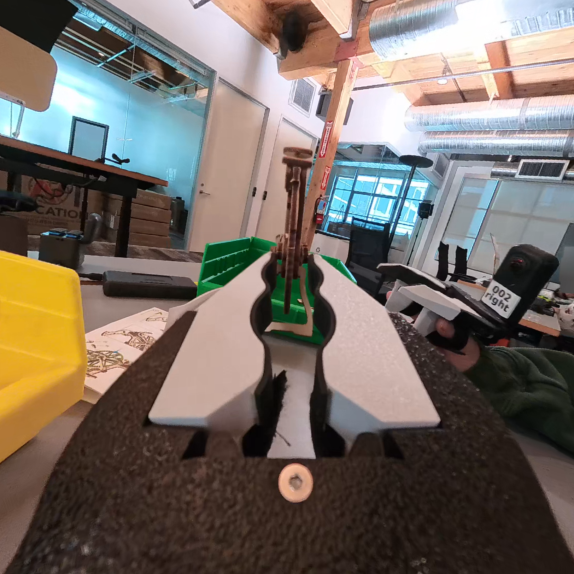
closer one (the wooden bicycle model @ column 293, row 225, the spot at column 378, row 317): the spot at column 378, row 317
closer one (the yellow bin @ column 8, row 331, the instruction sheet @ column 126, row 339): the yellow bin
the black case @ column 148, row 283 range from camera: 42.0 cm
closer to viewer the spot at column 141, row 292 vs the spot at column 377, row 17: the spot at column 141, row 292
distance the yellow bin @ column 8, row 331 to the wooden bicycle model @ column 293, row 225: 17.5 cm
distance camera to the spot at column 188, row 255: 406.5 cm
